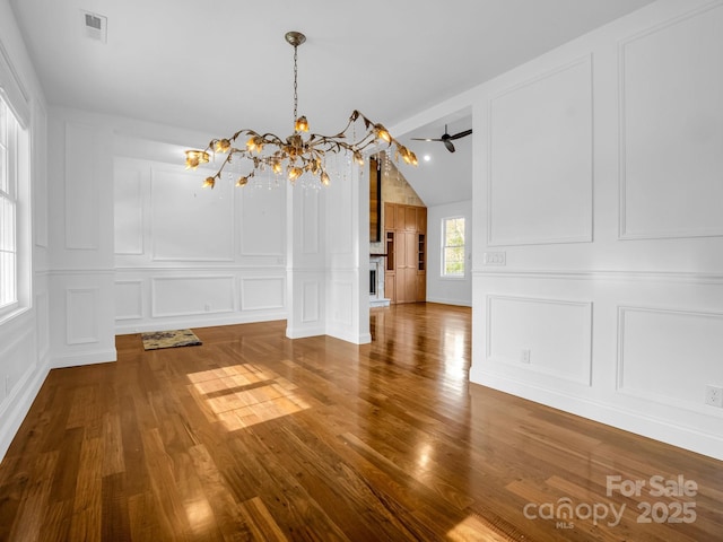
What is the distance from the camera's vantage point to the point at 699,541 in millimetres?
1512

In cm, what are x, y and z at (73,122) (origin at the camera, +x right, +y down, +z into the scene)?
(-312, -161, 408)

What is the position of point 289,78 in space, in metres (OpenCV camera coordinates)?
(-0.66, -1.76, 3.44)

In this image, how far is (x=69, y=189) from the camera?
4.04 m

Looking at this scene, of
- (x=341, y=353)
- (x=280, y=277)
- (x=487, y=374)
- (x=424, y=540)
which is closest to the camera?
(x=424, y=540)

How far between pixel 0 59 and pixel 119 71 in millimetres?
1199

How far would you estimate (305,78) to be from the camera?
136 inches

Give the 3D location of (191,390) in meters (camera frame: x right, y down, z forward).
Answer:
(-1.50, 1.05, 3.30)

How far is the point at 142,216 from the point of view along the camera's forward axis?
6117 mm

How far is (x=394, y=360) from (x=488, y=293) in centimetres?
142

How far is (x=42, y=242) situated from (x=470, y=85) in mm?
4327

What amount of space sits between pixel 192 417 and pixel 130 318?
408 centimetres

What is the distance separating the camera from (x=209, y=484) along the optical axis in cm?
188

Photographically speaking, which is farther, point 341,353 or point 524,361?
point 341,353

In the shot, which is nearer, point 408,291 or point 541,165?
point 541,165

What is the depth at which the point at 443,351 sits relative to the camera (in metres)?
4.71

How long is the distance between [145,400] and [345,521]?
2220 millimetres

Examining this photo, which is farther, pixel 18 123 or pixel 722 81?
pixel 18 123

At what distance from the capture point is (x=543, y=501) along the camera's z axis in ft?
5.74

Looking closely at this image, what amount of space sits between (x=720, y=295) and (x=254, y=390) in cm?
333

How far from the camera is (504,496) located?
179 centimetres

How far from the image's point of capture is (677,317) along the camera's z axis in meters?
2.32

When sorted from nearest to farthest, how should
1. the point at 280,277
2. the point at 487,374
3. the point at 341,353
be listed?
the point at 487,374 < the point at 341,353 < the point at 280,277
